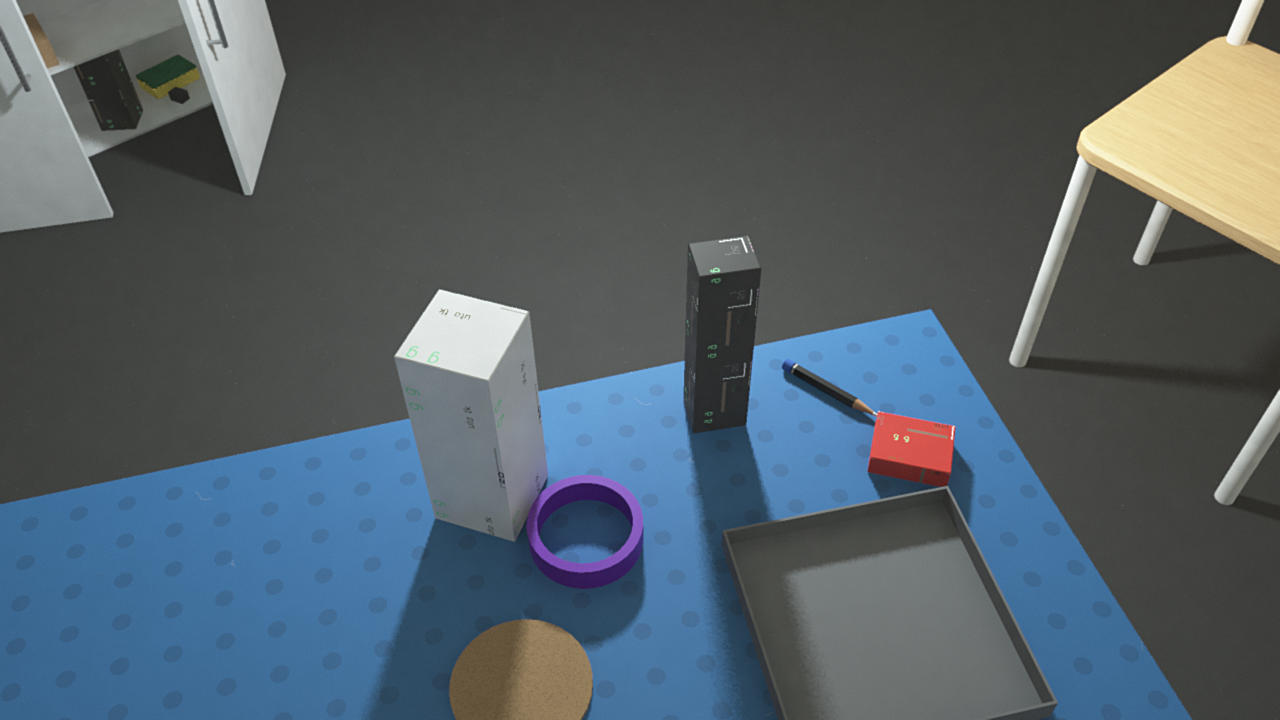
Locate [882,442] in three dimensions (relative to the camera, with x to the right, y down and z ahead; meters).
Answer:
(0.203, 0.069, 0.940)

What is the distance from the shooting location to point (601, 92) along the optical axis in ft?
8.08

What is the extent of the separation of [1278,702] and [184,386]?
1718mm

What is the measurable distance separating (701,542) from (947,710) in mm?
222

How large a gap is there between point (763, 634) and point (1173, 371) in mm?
1343

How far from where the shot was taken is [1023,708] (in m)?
0.78

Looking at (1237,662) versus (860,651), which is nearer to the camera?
(860,651)

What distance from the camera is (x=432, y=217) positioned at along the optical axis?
7.168 ft

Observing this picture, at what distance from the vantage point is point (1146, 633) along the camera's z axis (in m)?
1.57

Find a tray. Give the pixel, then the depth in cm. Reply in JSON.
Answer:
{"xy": [883, 616], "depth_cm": 85.0}

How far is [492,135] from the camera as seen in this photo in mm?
2362

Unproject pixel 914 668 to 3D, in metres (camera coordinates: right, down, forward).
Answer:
(0.201, 0.225, 0.821)

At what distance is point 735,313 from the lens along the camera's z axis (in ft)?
2.86

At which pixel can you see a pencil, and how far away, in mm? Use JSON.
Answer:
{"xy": [825, 386], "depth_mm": 997}

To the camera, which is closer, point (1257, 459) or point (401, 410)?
point (1257, 459)

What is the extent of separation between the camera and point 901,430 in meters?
0.95

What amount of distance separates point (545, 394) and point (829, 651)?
340 mm

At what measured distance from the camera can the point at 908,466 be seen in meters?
0.93

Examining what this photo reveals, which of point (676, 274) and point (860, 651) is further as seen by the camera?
point (676, 274)
